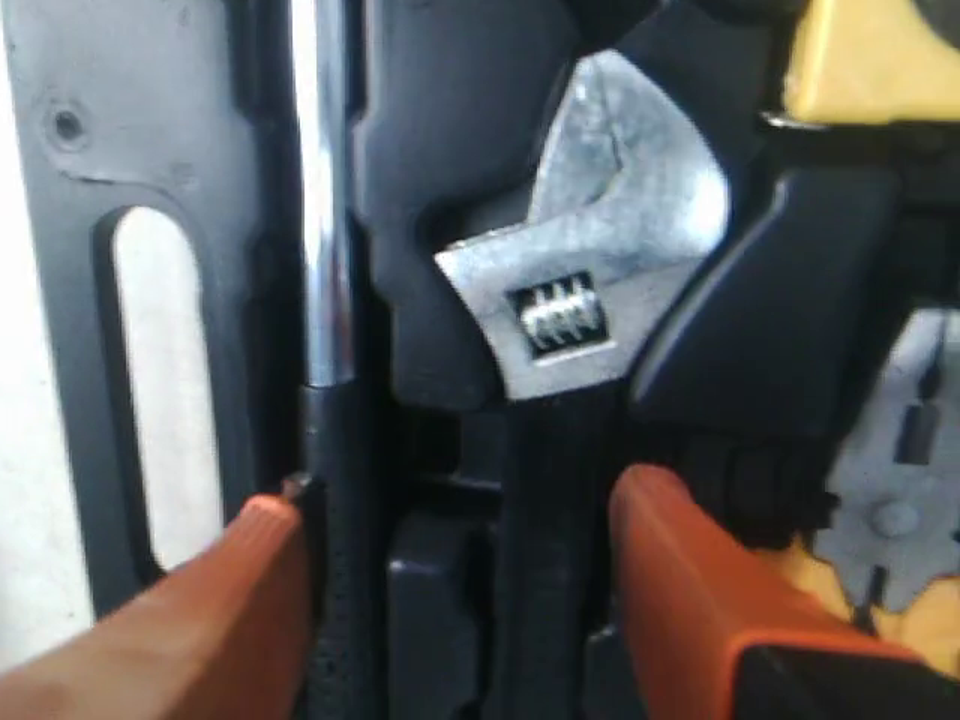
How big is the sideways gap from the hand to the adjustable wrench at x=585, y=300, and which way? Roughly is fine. Probably 2cm right.
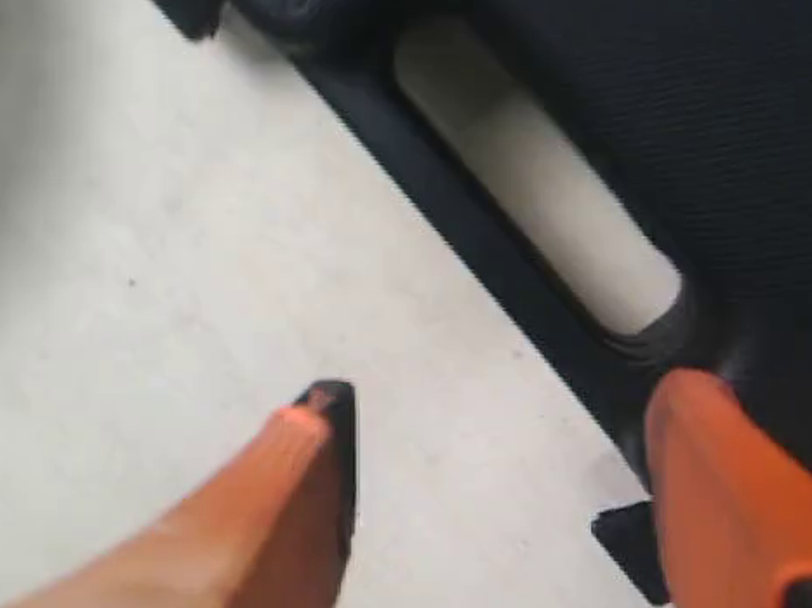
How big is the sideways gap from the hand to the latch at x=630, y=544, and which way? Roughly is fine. Probably 3cm right.
